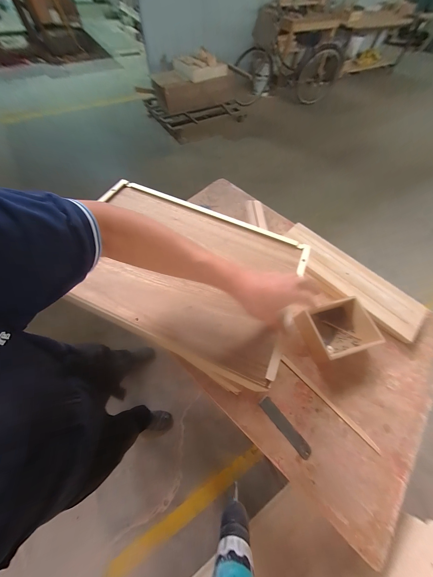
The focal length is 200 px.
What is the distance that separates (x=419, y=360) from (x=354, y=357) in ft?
0.74

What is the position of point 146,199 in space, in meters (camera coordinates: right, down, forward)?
(-0.204, -0.258, 0.570)

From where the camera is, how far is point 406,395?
63.3 cm

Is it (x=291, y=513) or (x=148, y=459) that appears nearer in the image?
(x=291, y=513)

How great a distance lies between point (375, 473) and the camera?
0.54m

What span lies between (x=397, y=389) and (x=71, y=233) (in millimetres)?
949

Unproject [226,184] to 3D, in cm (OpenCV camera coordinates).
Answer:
(5.6, -55.4, 105.1)

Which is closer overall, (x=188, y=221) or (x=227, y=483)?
(x=188, y=221)

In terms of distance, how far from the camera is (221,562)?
22.6 centimetres

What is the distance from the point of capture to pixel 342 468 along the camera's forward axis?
540mm

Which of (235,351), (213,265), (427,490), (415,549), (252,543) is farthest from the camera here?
(427,490)

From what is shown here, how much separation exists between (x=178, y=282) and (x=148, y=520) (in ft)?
4.45

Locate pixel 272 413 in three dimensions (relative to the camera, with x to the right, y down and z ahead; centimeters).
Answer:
(16.9, 37.4, 58.9)

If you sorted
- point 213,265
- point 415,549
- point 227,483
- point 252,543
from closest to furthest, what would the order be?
point 213,265 < point 415,549 < point 252,543 < point 227,483

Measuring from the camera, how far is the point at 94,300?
411 mm

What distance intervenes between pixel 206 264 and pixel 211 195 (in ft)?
2.82

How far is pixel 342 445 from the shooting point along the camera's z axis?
1.848 ft

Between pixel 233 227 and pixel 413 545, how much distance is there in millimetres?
953

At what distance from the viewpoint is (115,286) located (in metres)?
0.43

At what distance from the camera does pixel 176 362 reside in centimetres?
117.1

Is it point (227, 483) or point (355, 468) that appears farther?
point (227, 483)

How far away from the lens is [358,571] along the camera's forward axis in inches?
20.99

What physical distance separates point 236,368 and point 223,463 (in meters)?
1.18
